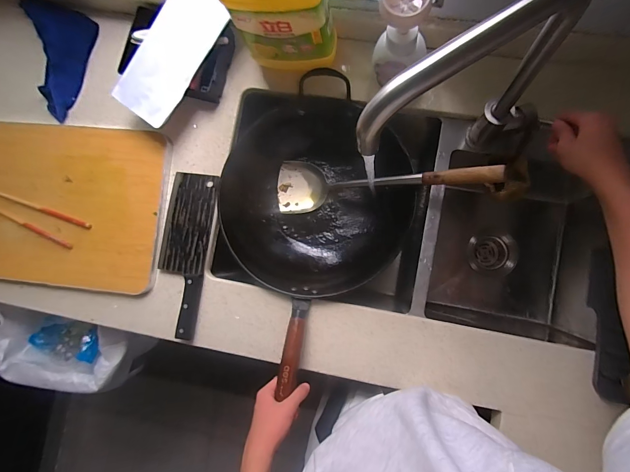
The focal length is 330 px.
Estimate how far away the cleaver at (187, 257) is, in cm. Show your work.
Endpoints: (207, 175), (175, 339)
Actual span ~ 30.2 cm
Span in the image = sqrt((207 - 175)**2 + (339 - 175)**2) = 167 px
Depth = focal length * actual span / span in the image = 330 * 30.2 / 167 = 59.7 cm
